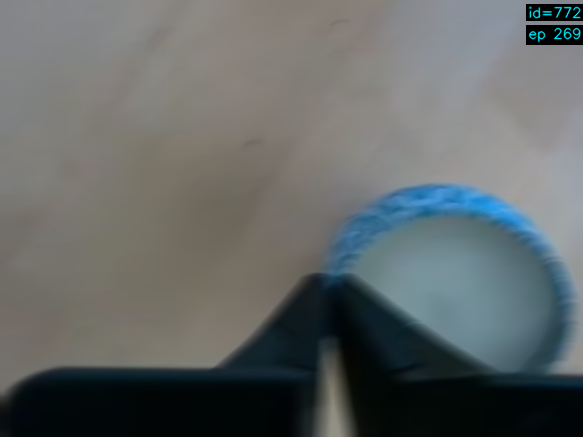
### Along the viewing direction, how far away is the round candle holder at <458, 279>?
around 11.2 cm

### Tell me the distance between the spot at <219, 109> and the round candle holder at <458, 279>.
around 8.7 cm

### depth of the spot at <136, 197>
around 11.5 cm

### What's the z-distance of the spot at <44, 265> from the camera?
around 10.9 cm

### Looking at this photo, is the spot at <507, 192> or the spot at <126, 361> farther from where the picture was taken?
the spot at <507, 192>

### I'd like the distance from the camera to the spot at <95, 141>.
around 10.9 cm

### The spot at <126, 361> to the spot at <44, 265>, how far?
around 3.8 cm

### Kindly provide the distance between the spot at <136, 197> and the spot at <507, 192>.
around 14.6 cm

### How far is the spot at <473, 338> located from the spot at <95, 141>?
around 12.2 cm

